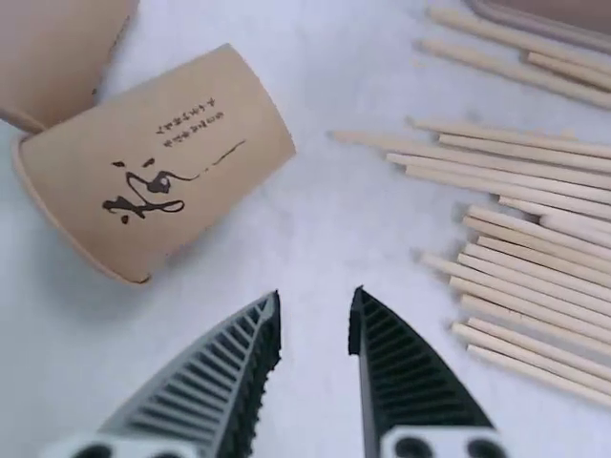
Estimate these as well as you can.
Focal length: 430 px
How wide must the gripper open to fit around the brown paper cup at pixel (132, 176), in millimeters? around 56 millimeters
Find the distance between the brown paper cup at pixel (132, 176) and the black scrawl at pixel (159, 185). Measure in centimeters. around 0.9 centimeters
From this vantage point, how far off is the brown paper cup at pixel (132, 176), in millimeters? around 146 millimeters
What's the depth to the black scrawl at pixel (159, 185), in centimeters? around 15.0 centimeters
